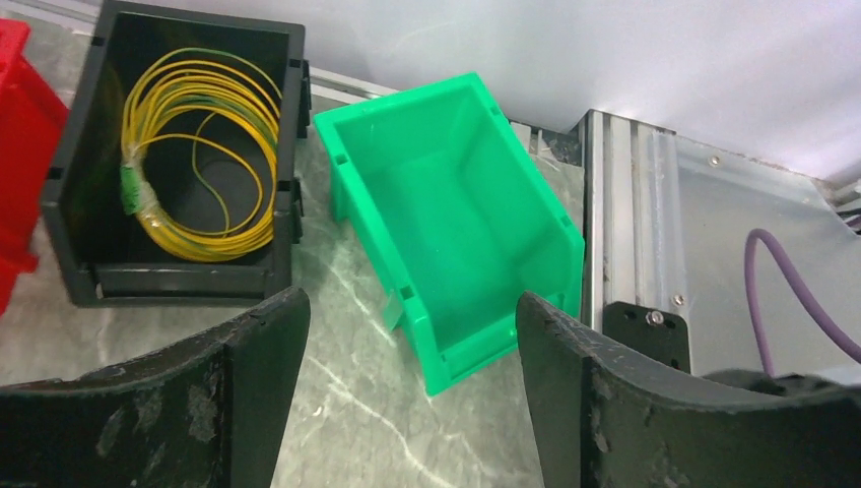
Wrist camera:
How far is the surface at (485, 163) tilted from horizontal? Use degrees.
88 deg
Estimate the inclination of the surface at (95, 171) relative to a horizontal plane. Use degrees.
86 deg
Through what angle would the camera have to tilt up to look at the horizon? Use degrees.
65 deg
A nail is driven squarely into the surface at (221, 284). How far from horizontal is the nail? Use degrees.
39 deg
